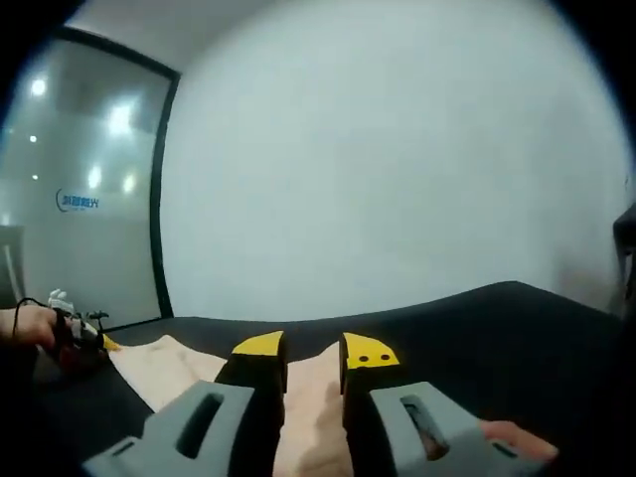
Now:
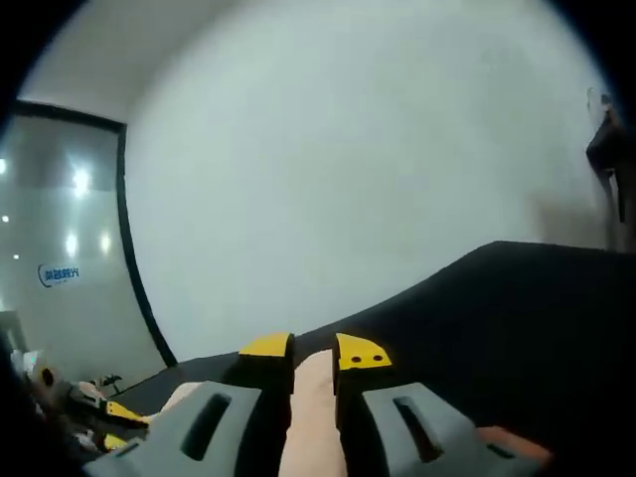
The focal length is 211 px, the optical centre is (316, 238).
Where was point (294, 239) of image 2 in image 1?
[332, 227]
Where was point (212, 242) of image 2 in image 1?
[246, 208]
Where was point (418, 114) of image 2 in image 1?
[476, 144]
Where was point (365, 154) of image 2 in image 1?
[419, 166]
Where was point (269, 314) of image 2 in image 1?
[285, 292]
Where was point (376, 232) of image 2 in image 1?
[411, 241]
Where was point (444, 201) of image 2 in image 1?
[479, 231]
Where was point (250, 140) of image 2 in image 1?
[312, 121]
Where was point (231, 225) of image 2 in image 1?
[271, 196]
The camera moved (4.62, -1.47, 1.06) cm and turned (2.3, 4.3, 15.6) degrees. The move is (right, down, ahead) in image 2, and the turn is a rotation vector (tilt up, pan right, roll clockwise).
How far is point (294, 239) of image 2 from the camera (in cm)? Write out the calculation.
Match in image 1: (332, 227)
Lens distortion: small
With the camera's turn undone = (332, 227) rotated by (-2.3, -4.3, -15.6) degrees = (314, 234)
Disparity in x = 314 - 294 = 20 px
Pixels from centre = 314 - 316 = -2 px
Depth = (focal length * move right - pixels from centre * move ahead) / disparity = (211 * 4.62 - (-2) * 1.06) / 20 = (974.82 - (-2.12)) / 20 = 976.94 / 20 = 48.8 cm
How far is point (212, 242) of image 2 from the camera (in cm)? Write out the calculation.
Match in image 1: (246, 208)
Lens distortion: too large to triangulate
Estimated depth: about 57.5 cm
